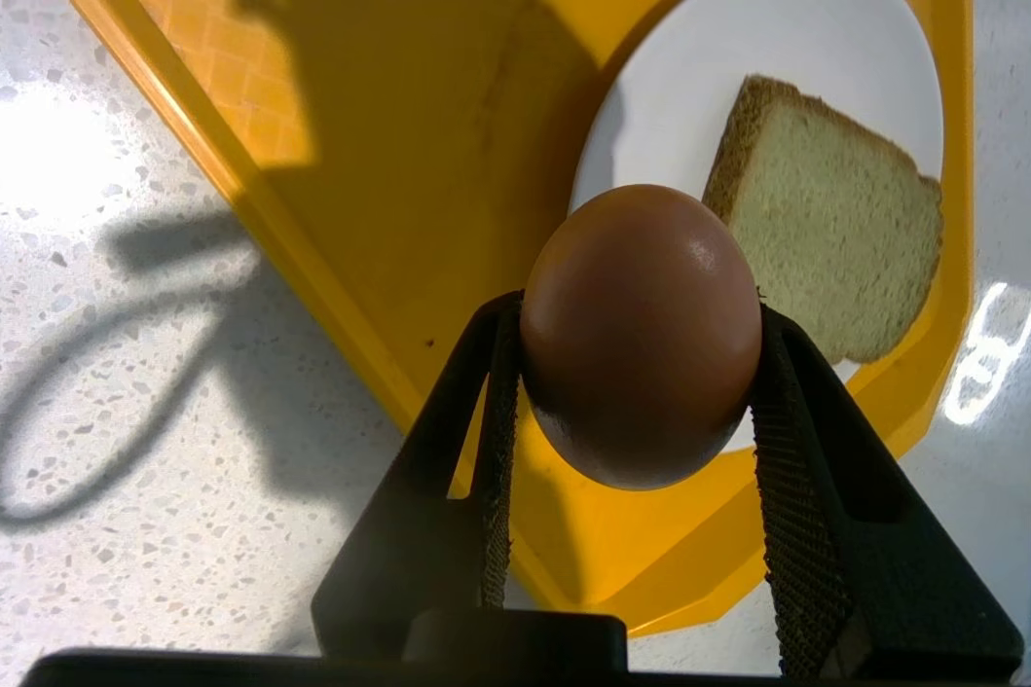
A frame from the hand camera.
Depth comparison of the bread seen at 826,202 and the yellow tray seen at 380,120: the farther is the bread.
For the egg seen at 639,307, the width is 0.04 metres.
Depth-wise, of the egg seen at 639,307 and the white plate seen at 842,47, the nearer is the egg.
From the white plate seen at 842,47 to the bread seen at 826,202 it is 0.06 metres.
